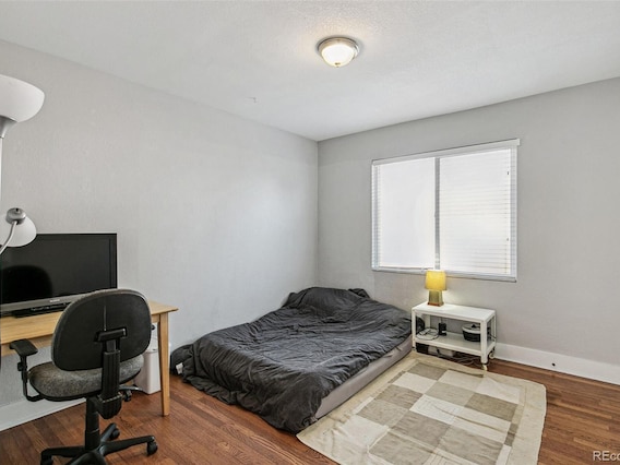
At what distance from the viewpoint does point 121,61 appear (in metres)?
2.53

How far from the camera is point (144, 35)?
2194 mm

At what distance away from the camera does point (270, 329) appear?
364 centimetres

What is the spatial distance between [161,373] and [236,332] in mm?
1051

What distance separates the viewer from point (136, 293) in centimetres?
176

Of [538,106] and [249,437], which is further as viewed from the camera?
[538,106]

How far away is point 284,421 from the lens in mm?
2213

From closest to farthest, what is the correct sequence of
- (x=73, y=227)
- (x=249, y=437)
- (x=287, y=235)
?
1. (x=249, y=437)
2. (x=73, y=227)
3. (x=287, y=235)

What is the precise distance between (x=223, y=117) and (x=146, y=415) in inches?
109

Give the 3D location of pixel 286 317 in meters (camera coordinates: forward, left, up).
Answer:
(3.97, 0.27, -0.99)

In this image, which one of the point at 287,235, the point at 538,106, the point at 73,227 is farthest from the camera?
the point at 287,235

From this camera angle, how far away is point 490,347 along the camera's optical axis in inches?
126

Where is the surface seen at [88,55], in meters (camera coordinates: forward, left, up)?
(2.45, 1.58, 1.27)

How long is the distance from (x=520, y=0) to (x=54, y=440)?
12.3 feet

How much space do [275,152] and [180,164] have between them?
1.30 meters

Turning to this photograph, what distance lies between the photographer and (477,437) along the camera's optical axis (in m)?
2.08

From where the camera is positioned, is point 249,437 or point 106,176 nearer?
point 249,437

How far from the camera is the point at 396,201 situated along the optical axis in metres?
4.11

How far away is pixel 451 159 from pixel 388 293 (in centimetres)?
169

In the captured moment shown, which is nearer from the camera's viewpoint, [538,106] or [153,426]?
[153,426]

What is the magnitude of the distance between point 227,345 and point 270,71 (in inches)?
91.7

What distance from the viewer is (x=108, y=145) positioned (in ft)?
8.96

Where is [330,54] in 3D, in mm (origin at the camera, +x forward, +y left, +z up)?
(2278, -137, 1200)
